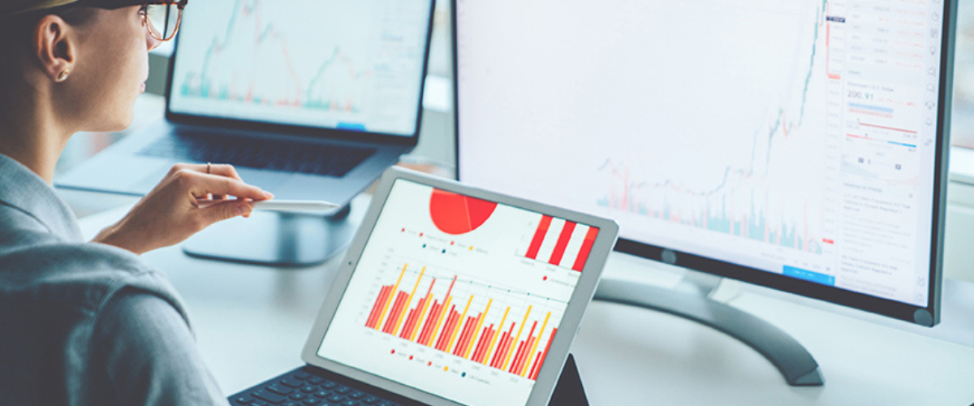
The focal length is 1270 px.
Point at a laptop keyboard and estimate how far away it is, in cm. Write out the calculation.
Pixel: (258, 153)
Endpoints: (140, 151), (373, 153)
Size in pixels = √((373 − 140)² + (153 − 151)²) = 233 px
Real size ≈ 25.9 cm
Depth = focal length × real size / size in pixels = 1270 × 25.9 / 233 = 141.2 cm
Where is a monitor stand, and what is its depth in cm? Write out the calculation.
Pixel: (719, 321)
Endpoints: (604, 279), (820, 373)
Size in pixels = √((820 − 604)² + (373 − 279)²) = 236 px
Real size ≈ 21.9 cm
Depth = focal length × real size / size in pixels = 1270 × 21.9 / 236 = 117.9 cm
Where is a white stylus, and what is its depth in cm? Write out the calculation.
Pixel: (294, 205)
Endpoints: (253, 205), (339, 206)
Size in pixels = √((339 − 253)² + (206 − 205)²) = 86 px
Real size ≈ 7.5 cm
Depth = focal length × real size / size in pixels = 1270 × 7.5 / 86 = 110.8 cm
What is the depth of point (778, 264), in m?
1.115
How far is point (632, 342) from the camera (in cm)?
115.6
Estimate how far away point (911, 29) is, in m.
1.003
